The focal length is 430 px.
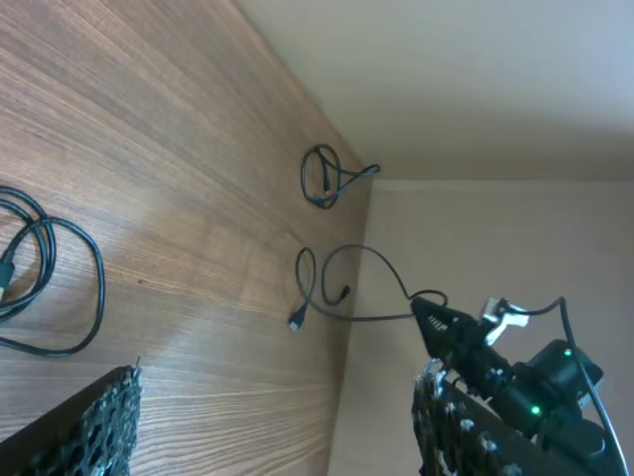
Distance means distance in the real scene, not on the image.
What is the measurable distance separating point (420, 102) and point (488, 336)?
15.40 inches

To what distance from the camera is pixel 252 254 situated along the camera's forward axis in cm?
63.2

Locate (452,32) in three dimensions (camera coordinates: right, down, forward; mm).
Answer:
(172, -263, 561)

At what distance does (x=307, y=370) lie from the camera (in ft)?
2.69

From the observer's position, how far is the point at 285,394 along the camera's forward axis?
74.9 centimetres

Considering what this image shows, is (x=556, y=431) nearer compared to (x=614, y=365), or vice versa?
(x=556, y=431)

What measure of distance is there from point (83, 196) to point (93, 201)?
0.035 feet

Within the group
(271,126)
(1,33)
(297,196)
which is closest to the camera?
(1,33)

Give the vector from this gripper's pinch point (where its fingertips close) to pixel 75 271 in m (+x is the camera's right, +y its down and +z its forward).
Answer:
(-0.211, -0.003, 0.278)

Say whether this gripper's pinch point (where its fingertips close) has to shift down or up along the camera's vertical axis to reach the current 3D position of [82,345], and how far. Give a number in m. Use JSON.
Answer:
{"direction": "down", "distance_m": 0.066}

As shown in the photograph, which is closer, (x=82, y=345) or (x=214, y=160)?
(x=82, y=345)

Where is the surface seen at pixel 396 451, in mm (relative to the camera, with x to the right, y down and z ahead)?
(166, 447, 907)

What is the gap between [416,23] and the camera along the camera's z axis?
1.817 feet

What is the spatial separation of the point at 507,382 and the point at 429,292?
43.2cm

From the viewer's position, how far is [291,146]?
715mm

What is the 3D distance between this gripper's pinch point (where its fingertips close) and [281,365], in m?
0.67

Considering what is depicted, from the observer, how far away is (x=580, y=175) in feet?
2.91

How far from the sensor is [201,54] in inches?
19.89

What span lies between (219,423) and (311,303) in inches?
11.53

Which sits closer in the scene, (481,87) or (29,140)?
(29,140)

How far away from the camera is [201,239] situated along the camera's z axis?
0.53 m

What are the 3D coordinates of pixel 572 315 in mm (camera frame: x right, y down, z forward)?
(479, 145, 840)

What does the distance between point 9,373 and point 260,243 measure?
37.6cm

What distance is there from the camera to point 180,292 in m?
0.50

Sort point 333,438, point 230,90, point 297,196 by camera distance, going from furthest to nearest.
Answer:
point 333,438 → point 297,196 → point 230,90

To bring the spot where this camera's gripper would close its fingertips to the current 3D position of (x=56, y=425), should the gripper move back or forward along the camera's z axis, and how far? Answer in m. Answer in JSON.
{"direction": "back", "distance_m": 0.033}

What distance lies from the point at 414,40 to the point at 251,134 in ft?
0.83
